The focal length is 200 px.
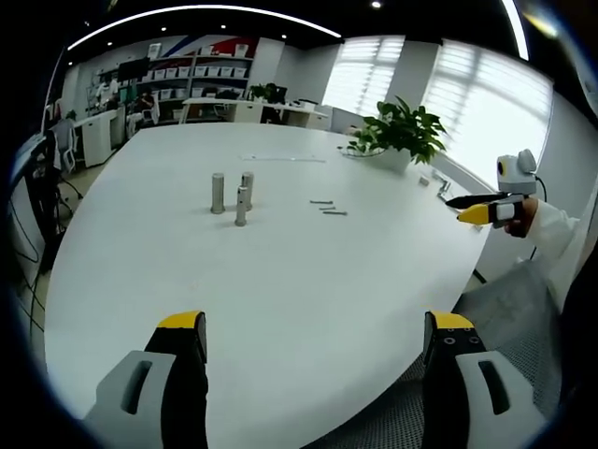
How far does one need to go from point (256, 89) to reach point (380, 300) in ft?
11.931

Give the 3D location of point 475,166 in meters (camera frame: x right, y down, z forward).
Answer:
(1.932, -0.740, 1.655)

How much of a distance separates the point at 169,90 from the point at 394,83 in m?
4.998

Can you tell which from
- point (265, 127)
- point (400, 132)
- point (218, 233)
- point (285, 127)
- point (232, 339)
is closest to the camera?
point (232, 339)

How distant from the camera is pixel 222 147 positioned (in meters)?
0.555

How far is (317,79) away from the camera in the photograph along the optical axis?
3.832 m

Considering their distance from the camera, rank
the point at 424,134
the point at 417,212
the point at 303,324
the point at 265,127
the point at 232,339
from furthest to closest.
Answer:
the point at 265,127
the point at 424,134
the point at 417,212
the point at 303,324
the point at 232,339

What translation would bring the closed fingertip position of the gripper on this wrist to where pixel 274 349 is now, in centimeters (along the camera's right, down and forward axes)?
(-4.0, 5.8, 4.9)

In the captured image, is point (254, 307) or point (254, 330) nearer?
point (254, 330)

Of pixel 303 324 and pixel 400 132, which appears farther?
pixel 400 132

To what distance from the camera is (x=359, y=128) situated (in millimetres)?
1661

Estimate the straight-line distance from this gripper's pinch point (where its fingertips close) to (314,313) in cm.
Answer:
10.1

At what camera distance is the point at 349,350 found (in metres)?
0.181

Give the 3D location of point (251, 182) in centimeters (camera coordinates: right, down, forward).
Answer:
(-9.6, -7.4, 30.3)

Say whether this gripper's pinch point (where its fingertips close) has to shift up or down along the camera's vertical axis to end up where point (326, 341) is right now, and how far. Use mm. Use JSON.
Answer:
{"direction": "down", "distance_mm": 60}

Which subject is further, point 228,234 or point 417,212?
point 417,212

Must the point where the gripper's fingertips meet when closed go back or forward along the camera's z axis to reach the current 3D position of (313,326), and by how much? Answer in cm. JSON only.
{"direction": "forward", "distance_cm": 8.0}

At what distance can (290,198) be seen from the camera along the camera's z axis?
393 mm

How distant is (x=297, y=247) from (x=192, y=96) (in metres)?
5.497

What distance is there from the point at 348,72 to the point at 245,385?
4462mm

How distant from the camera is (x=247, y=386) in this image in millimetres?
126

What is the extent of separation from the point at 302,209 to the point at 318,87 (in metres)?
4.833

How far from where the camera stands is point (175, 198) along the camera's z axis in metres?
0.299

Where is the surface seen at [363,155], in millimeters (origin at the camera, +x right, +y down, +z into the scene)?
(243, -343, 867)

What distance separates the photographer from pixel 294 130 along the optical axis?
1.028 m

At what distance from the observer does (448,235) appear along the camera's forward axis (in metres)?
0.481

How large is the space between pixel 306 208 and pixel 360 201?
0.161m
